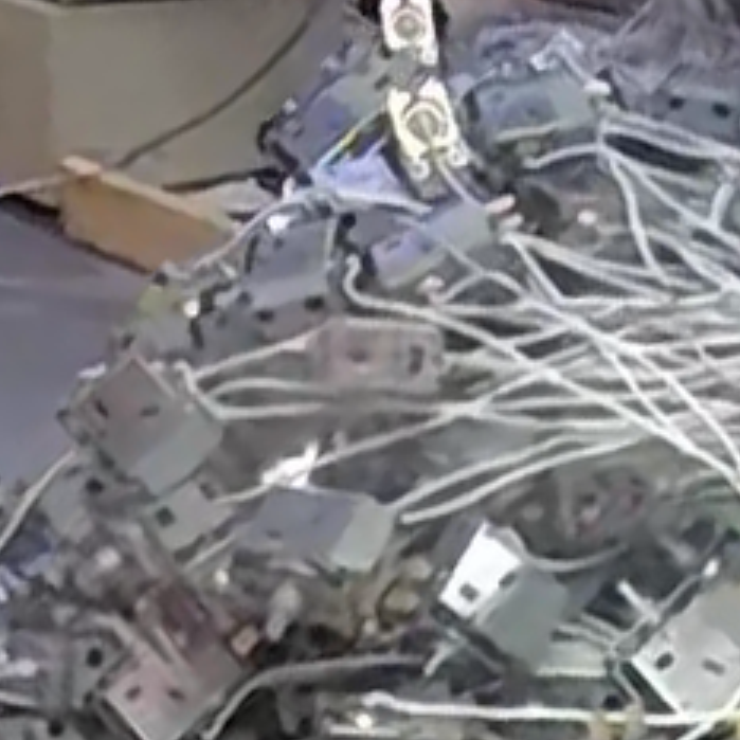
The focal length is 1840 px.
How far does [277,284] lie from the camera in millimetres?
662

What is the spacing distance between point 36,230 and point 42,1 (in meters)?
0.178

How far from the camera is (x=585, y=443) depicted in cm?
59.4

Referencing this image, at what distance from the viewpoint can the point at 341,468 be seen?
63.6 centimetres

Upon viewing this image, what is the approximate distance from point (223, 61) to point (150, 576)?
0.947 meters

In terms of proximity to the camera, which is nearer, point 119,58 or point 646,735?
point 646,735

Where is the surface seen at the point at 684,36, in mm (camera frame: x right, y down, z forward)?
(294, -312, 1714)

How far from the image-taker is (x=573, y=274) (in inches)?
25.54

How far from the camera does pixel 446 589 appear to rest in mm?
600

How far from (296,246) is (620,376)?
0.459ft

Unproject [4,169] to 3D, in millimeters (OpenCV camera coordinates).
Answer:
(-299, -164, 1546)

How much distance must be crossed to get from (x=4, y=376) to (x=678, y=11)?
2.627 ft

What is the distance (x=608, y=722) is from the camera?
0.538 metres

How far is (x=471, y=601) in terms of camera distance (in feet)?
1.966

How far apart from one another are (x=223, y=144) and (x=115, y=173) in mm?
172

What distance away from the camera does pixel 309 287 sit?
0.659m

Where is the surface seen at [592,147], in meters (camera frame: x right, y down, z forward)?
(0.087, -0.087, 0.714)

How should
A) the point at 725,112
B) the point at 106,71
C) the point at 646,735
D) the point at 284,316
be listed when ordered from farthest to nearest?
the point at 106,71 → the point at 725,112 → the point at 284,316 → the point at 646,735

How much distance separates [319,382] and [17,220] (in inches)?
37.20

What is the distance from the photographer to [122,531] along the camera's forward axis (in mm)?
615

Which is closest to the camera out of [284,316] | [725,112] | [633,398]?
[633,398]

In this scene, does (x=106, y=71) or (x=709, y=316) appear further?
(x=106, y=71)

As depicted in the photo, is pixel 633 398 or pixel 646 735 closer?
pixel 646 735
